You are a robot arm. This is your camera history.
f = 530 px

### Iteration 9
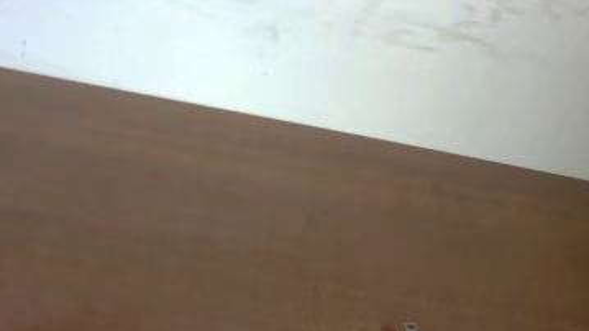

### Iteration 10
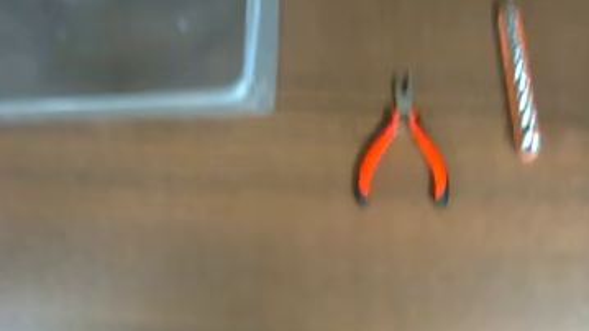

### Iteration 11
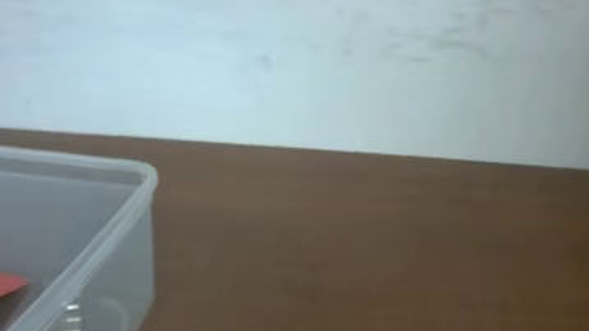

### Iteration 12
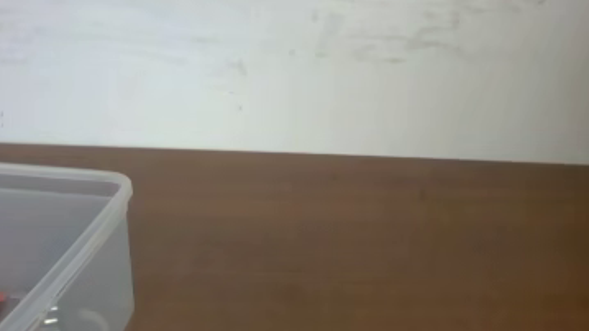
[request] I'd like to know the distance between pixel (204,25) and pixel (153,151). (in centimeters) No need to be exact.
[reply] 15
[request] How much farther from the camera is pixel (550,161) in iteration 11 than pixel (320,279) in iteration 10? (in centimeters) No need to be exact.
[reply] 18
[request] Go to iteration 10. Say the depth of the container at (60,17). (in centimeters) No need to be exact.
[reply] 53
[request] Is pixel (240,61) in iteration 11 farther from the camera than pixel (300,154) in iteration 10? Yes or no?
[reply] Yes
